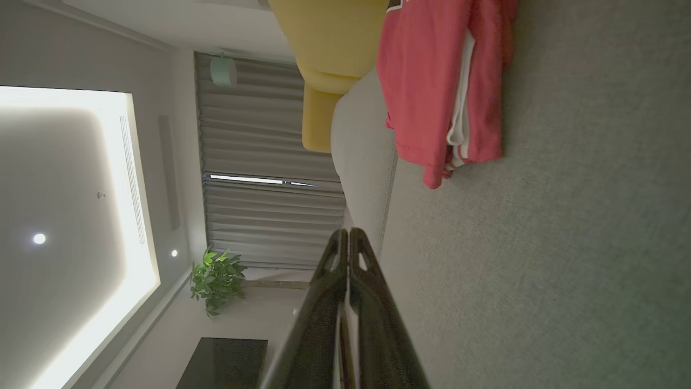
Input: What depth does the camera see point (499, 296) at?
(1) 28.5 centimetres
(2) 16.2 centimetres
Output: (2) 16.2 centimetres
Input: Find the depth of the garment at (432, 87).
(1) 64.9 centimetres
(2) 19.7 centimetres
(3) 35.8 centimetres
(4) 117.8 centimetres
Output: (2) 19.7 centimetres
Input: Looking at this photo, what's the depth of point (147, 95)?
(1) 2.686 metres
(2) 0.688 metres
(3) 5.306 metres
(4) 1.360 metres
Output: (1) 2.686 metres
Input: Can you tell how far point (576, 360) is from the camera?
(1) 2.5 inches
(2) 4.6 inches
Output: (2) 4.6 inches
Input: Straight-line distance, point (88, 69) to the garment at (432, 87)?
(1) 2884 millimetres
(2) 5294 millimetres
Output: (1) 2884 millimetres
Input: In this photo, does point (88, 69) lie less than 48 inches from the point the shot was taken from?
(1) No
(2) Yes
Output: (1) No
